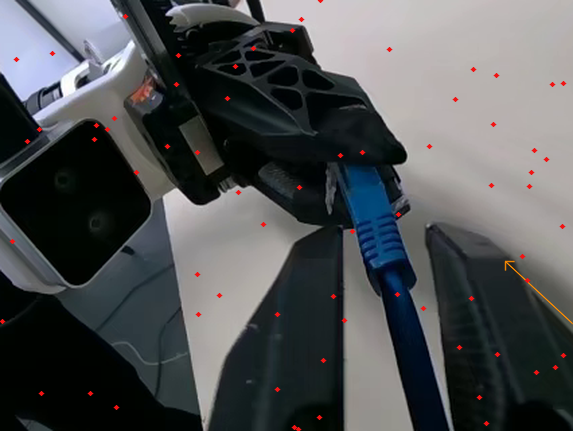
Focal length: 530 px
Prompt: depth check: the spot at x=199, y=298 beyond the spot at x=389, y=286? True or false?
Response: true

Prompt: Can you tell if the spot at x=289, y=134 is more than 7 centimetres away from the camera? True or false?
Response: true

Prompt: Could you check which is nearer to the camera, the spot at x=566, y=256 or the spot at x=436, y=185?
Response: the spot at x=566, y=256

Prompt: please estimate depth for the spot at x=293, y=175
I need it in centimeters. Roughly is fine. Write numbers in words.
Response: sixteen centimetres

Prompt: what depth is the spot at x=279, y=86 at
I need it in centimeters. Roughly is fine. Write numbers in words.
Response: fourteen centimetres

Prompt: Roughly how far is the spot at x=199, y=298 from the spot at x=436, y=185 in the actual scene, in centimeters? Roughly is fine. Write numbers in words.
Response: fifteen centimetres

